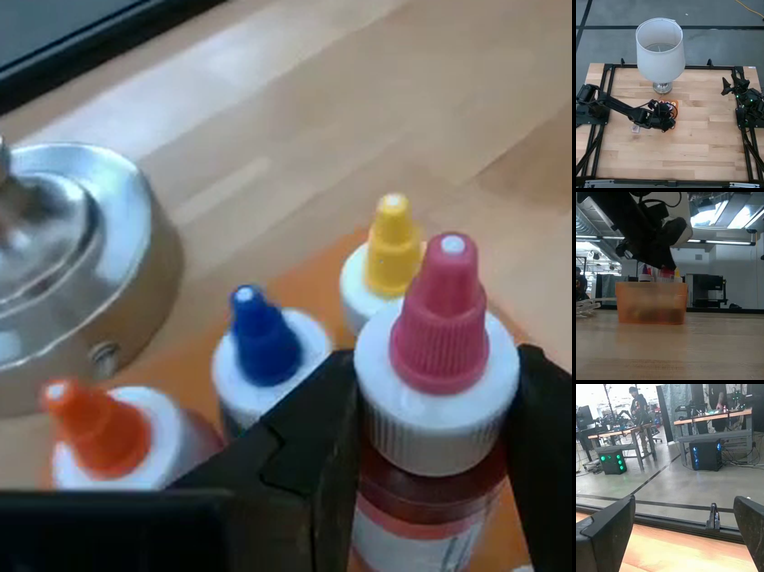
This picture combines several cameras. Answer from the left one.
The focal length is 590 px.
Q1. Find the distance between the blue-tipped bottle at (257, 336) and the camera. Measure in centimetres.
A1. 12.1 centimetres

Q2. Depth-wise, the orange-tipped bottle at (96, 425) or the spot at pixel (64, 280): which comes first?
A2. the orange-tipped bottle at (96, 425)

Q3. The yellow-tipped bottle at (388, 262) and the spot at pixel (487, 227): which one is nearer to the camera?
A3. the yellow-tipped bottle at (388, 262)

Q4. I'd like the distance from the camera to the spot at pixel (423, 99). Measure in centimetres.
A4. 33.4 centimetres

